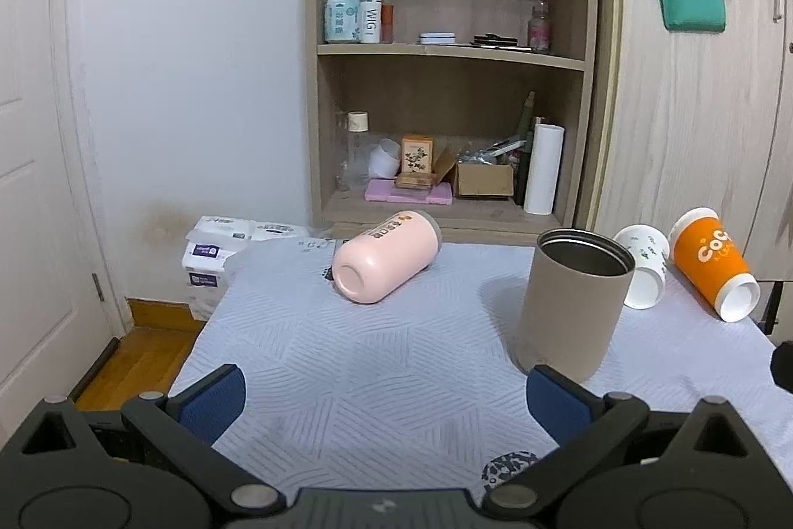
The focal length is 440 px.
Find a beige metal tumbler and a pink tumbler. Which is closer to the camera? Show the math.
Beige metal tumbler: pixel (567, 272), depth ≈ 27.0 cm
Pink tumbler: pixel (380, 259), depth ≈ 39.0 cm
Depths: 27.0 < 39.0
Closer to the camera: beige metal tumbler
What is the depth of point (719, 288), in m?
0.378
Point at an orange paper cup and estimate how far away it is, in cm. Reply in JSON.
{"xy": [705, 251], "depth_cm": 41.2}
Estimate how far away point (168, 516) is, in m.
0.051
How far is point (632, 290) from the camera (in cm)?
40.3
